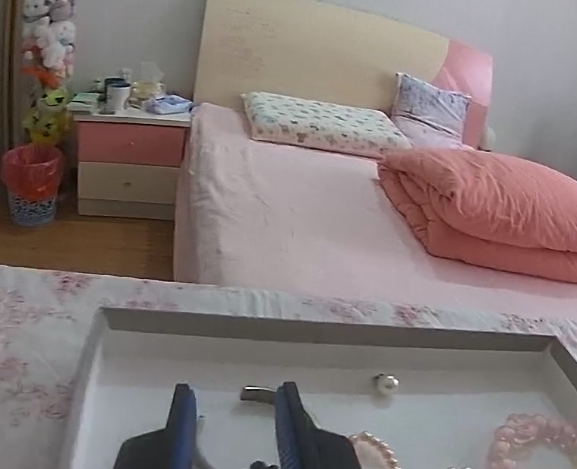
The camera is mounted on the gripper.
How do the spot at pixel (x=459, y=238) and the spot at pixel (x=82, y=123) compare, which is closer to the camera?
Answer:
The spot at pixel (x=459, y=238).
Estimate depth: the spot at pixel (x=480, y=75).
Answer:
219.6 cm.
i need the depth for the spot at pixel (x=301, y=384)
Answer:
25.5 cm.
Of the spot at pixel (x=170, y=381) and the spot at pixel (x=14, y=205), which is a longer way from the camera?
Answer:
The spot at pixel (x=14, y=205).
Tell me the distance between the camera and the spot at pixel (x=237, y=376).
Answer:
24.7 cm.
